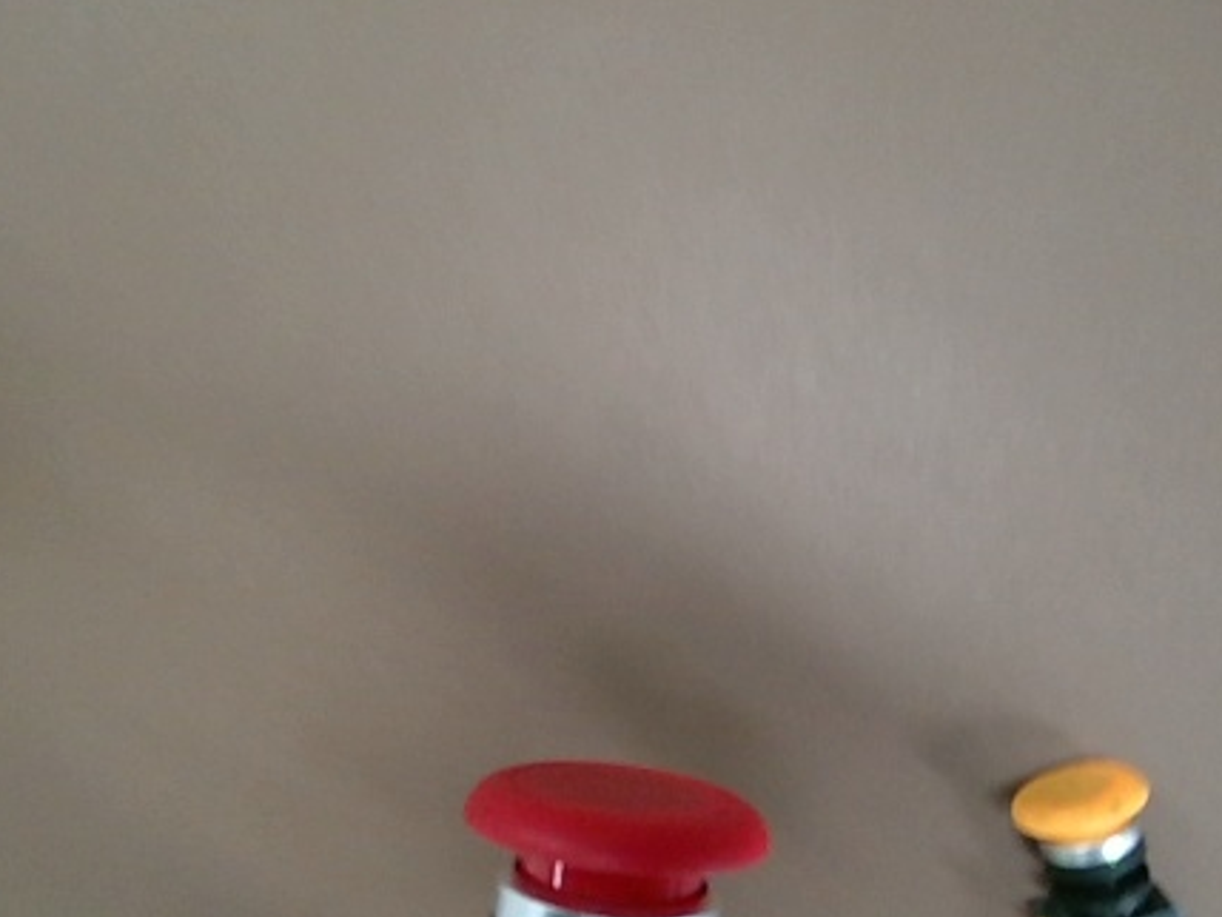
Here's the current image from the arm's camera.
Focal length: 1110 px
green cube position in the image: Green cube not found
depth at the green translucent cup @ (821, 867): Not in frame
